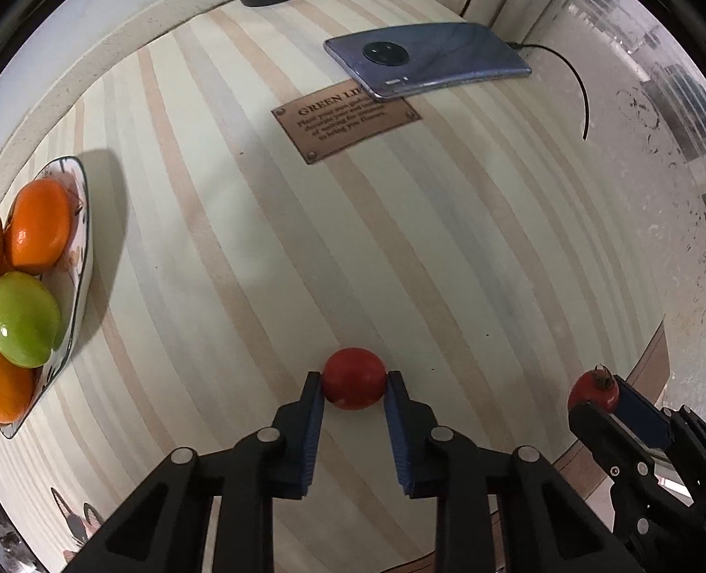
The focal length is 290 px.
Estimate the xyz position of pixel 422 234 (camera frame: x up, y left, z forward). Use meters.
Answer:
(0.025, -0.034, 0.136)

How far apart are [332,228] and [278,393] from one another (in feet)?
0.266

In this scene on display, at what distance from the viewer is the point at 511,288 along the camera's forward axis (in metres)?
0.136

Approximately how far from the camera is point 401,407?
0.089m

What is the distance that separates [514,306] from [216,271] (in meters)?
0.152

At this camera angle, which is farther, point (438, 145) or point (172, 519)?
point (438, 145)

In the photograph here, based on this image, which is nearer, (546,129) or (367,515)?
(367,515)

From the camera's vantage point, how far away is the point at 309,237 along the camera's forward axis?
133mm

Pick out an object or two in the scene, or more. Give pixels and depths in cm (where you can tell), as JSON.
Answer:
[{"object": "blue-grey phone", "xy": [427, 59]}, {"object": "pale striped wooden tabletop", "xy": [236, 248], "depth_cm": 13.1}, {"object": "white patterned dish", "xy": [79, 284]}, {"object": "brown engraved plaque", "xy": [345, 122], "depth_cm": 14.2}]

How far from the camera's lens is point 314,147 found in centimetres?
13.9

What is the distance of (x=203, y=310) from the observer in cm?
12.7

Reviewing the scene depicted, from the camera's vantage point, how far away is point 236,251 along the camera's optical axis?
5.15 inches

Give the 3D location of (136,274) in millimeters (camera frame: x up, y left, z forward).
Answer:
(9, 119, 126)

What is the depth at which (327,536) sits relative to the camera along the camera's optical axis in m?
0.114

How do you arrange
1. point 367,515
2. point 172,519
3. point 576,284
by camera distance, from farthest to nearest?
point 576,284
point 367,515
point 172,519

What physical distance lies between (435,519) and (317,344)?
12.1 cm

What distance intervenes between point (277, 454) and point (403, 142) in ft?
0.503

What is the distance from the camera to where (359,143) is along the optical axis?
0.462 ft
